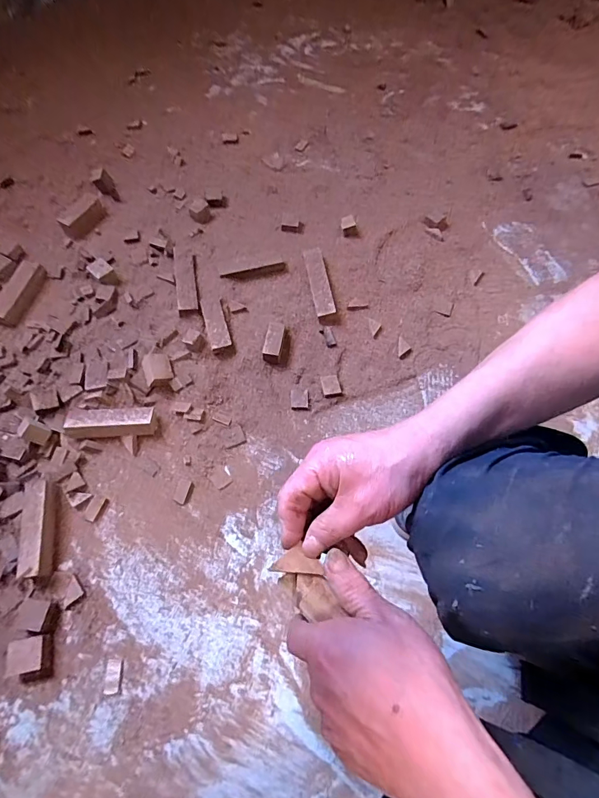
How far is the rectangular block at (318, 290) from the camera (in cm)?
79.9
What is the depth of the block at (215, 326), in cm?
75.7
